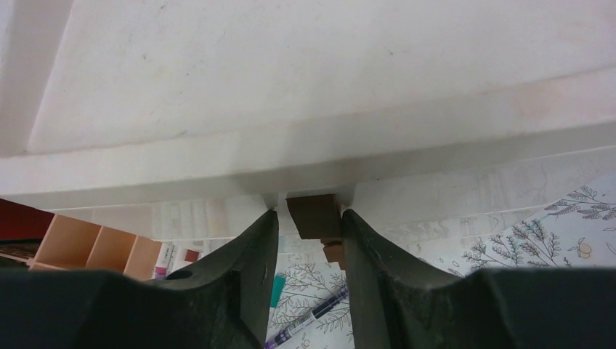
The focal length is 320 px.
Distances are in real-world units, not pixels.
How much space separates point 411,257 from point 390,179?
0.031 m

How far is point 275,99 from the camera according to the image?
0.111 metres

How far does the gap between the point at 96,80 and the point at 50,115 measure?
0.025 metres

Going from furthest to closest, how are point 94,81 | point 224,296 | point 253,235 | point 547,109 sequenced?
1. point 94,81
2. point 253,235
3. point 547,109
4. point 224,296

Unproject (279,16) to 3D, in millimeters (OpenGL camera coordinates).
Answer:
(-13, 67, -129)

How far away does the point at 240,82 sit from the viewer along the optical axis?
0.392ft

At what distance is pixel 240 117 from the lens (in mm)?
113

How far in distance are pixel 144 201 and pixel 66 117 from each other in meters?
0.058

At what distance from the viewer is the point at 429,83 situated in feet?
0.321

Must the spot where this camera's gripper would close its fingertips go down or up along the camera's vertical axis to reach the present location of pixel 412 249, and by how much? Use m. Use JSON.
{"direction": "down", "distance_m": 0.053}

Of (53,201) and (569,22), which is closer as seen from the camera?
(569,22)

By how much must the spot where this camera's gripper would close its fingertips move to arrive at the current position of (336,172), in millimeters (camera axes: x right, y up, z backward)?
(9, 20, 50)

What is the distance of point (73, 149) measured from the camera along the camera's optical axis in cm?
12.6

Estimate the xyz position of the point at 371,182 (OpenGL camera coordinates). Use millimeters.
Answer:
(22, -1, -114)

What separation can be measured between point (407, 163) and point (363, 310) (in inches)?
1.77

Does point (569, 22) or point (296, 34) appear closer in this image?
point (569, 22)

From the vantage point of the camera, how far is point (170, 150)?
106mm

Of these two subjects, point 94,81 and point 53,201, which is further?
point 94,81

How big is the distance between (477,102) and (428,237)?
25.0 cm

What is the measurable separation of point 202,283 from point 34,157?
10.3cm

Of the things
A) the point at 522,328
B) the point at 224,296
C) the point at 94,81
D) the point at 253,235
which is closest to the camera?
the point at 522,328

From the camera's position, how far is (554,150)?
0.092 m

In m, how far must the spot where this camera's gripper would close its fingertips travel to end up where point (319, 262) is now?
0.193

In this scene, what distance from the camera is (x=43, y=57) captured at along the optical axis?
0.142m

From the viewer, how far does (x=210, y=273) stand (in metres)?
0.076

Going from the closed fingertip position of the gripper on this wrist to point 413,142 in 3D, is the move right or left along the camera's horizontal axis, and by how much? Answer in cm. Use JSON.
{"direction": "right", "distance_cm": 3.0}

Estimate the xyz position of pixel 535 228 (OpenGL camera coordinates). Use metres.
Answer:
(0.217, -0.049, -0.300)
